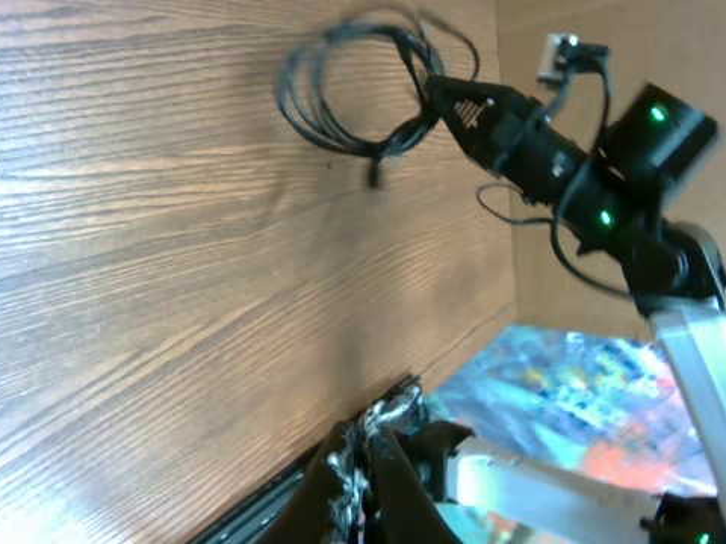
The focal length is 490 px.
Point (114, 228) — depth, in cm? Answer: The depth is 41.7 centimetres.
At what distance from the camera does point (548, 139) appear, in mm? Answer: The camera is 407 millimetres from point (548, 139).
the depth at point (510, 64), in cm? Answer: Close to 94.3 centimetres.
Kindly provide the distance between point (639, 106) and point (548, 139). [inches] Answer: Estimated: 2.7 inches.
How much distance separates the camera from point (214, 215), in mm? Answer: Depth: 490 millimetres.
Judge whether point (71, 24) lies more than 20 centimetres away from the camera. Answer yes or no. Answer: Yes
